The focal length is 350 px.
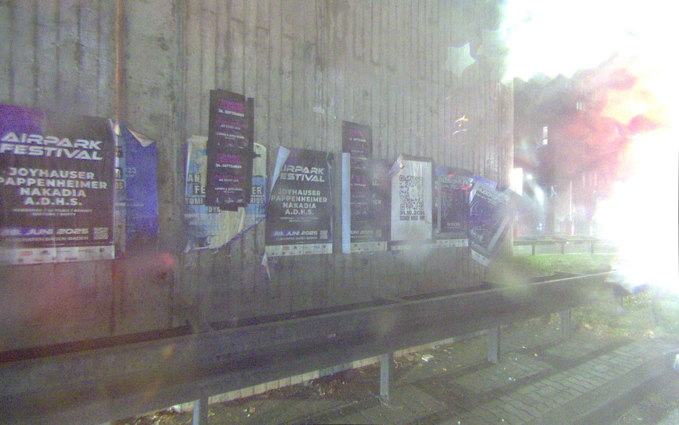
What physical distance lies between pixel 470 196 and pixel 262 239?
7.88ft

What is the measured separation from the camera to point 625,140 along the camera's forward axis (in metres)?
53.1

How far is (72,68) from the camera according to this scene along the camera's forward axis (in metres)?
2.05

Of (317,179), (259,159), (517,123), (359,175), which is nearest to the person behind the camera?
(259,159)

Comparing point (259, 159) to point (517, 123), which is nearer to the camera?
point (259, 159)

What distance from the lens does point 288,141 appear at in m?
2.79

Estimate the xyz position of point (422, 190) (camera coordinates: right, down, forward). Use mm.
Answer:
(830, -250, 3613)

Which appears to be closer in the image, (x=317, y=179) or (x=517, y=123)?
(x=317, y=179)

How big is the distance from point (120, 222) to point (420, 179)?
2633 mm

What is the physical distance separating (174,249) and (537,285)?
642 cm

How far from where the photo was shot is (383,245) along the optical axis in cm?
337

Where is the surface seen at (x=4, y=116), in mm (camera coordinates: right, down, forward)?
(-1835, -513, 1890)

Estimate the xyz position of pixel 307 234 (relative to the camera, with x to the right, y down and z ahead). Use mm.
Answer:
(-290, 153, 2894)

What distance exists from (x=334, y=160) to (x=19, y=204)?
2.07 m

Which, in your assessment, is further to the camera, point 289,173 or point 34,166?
point 289,173

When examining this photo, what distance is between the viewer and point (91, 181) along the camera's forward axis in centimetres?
212

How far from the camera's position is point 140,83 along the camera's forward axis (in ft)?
7.46

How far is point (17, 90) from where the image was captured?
75.8 inches

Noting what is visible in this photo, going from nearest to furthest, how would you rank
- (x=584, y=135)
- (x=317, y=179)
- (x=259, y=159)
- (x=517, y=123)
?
(x=259, y=159), (x=317, y=179), (x=517, y=123), (x=584, y=135)

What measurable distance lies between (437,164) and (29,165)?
3.28m

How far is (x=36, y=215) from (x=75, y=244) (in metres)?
0.24

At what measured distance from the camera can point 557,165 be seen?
142 feet

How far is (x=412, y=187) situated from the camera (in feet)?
11.4
